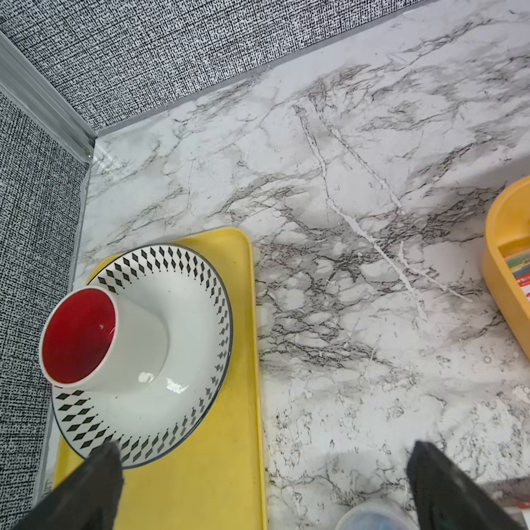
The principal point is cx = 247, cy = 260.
xyz of the red-lined cup relative to the camera, in centimeters, axes x right, y up, z forward.
Answer:
-16.1, -4.8, 32.0
